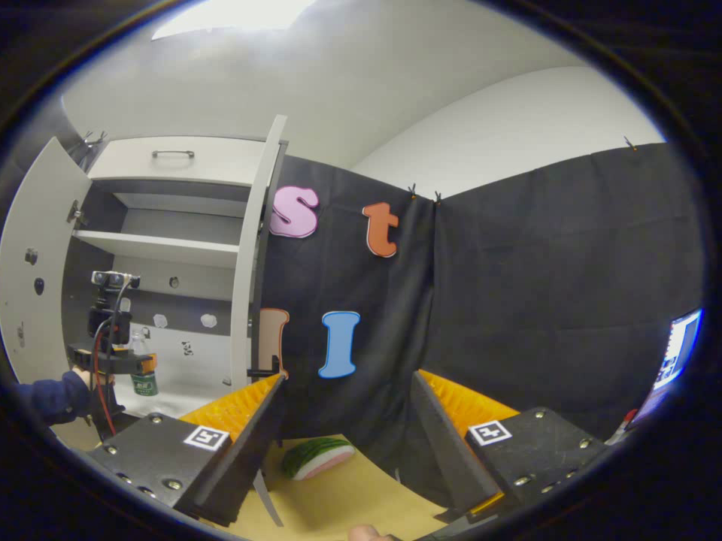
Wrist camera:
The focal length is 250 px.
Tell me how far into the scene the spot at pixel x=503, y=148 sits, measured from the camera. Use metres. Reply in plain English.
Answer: Somewhere near 0.97 m.
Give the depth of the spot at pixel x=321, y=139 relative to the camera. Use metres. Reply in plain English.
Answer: Somewhere near 1.95 m.
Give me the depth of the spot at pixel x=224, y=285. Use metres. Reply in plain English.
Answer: The depth is 0.69 m.
